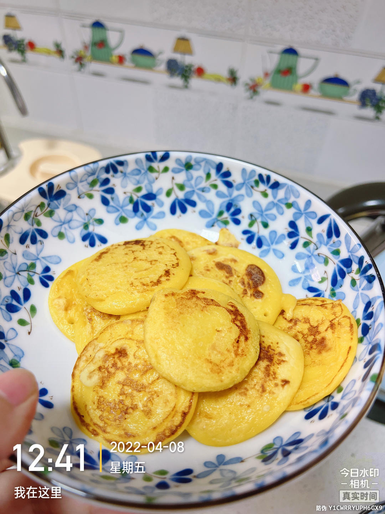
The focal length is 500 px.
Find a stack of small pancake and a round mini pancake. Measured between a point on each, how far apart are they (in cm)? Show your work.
Stack of small pancake: pixel (192, 342), depth ≈ 27.2 cm
Round mini pancake: pixel (126, 391), depth ≈ 27.6 cm
Offset across the image ≈ 4.6 cm
Depth offset = 27.6 - 27.2 = 0.4 cm
Distance = √(offset across the image² + depth offset²) = √(4.6² + 0.4²) = 4.6 cm
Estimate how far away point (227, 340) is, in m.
0.276
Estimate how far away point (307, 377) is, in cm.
28.6
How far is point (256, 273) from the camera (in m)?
0.323
